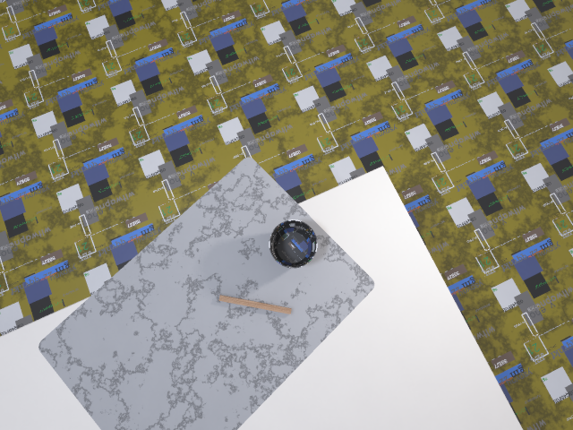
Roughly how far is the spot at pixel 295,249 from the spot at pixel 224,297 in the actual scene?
Roughly 18 cm
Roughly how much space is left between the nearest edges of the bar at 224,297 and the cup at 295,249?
Roughly 9 cm
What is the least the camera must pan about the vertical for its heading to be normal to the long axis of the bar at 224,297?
Roughly 10°
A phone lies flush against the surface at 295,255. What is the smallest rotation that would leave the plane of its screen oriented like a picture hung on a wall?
Roughly 90°
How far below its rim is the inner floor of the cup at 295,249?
Roughly 7 cm
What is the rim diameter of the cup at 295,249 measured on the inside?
Roughly 9 cm
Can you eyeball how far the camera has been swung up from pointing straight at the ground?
Roughly 11°
